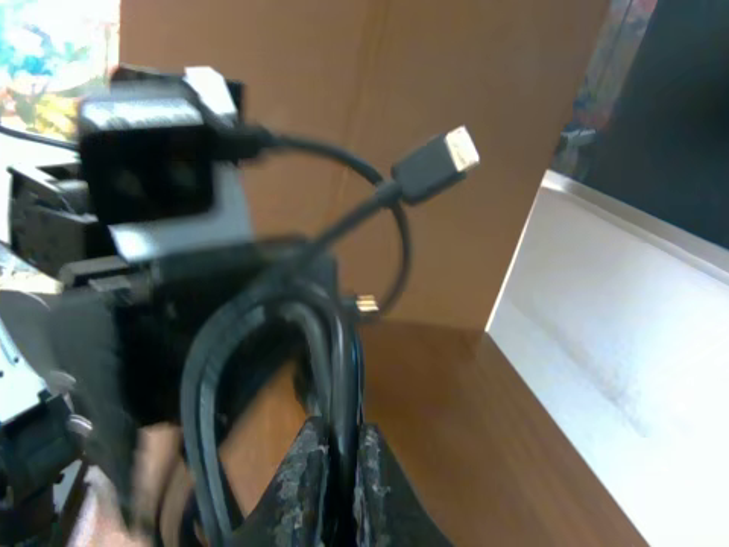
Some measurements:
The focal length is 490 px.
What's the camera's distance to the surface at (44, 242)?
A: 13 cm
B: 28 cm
B: 28 cm
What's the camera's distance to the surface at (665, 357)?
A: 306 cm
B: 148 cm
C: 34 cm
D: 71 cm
D: 71 cm
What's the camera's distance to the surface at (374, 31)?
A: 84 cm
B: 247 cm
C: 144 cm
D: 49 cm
A: 84 cm
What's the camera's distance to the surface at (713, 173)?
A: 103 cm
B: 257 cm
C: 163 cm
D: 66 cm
A: 103 cm
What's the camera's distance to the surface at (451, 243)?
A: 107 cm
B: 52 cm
A: 107 cm
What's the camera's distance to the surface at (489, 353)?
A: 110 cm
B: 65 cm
A: 110 cm
